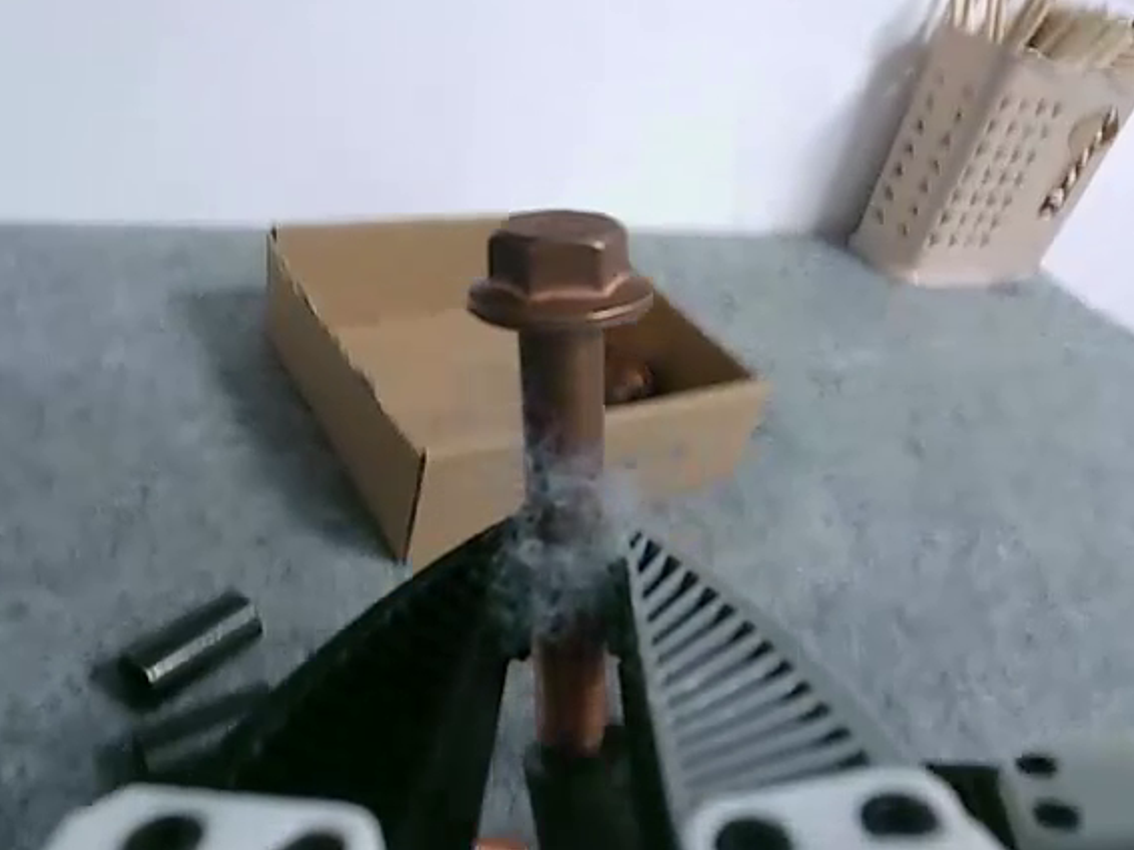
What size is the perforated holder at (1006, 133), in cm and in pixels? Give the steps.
True span ≈ 16.3 cm
Edges: (950, 283), (1041, 56)
Span in pixels = √((1041 - 950)² + (283 - 56)²) = 245 px
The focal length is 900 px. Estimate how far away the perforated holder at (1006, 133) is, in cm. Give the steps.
Distance from the camera = focal length × true span / span in pixels = 900 × 16.3 / 245 = 59.9 cm
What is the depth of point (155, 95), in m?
0.417
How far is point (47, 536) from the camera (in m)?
0.277
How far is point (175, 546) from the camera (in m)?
0.286
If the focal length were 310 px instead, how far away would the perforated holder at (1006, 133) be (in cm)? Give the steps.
Distance from the camera = focal length × true span / span in pixels = 310 × 16.3 / 245 = 20.6 cm
